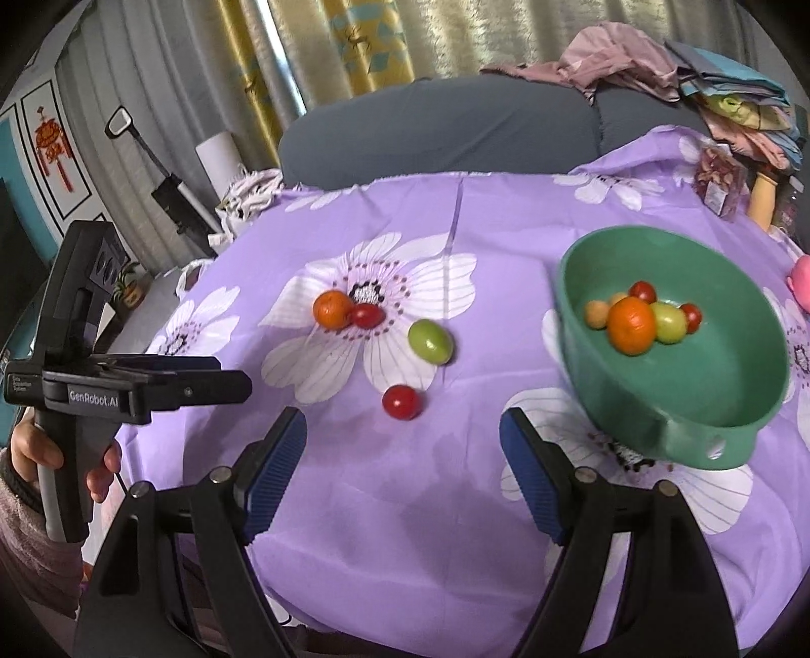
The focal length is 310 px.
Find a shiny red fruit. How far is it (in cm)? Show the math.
Position in the image: (400, 401)
Edges: (382, 402), (421, 402)
Size in the image = 421 − 382 = 39 px
Physical size ≈ 2.9 cm
Distance from the camera = focal length × physical size / size in the image = 310 × 2.9 / 39 = 23.1 cm
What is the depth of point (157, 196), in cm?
94.6
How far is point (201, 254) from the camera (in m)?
1.593
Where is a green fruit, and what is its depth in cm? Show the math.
Position in the image: (431, 343)
Edges: (408, 331), (452, 353)
Size in the image = √((452 − 408)² + (353 − 331)²) = 49 px
Physical size ≈ 4.1 cm
Distance from the camera = focal length × physical size / size in the image = 310 × 4.1 / 49 = 25.9 cm
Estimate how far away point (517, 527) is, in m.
0.139
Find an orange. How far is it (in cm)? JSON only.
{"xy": [631, 318], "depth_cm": 19.1}
